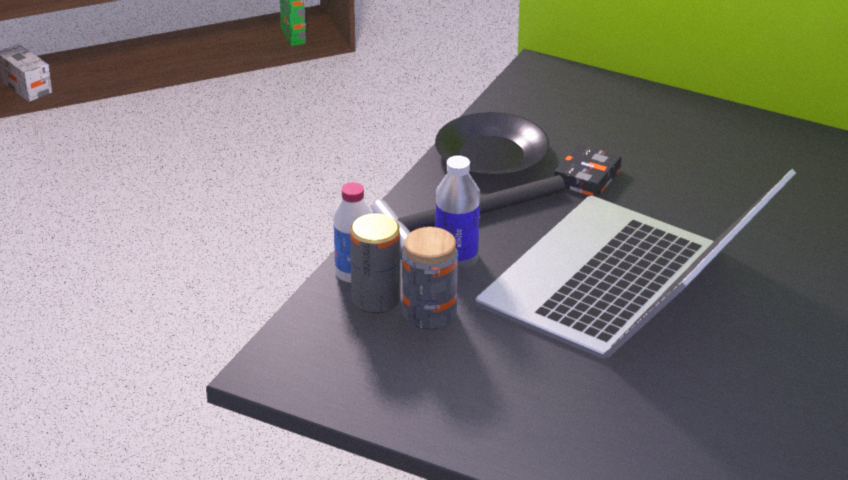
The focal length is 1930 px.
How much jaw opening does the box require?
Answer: 0.08 metres.
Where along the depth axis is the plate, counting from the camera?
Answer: 2.92 metres.
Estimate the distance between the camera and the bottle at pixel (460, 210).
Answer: 2.61 metres.
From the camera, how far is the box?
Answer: 2.82 metres.
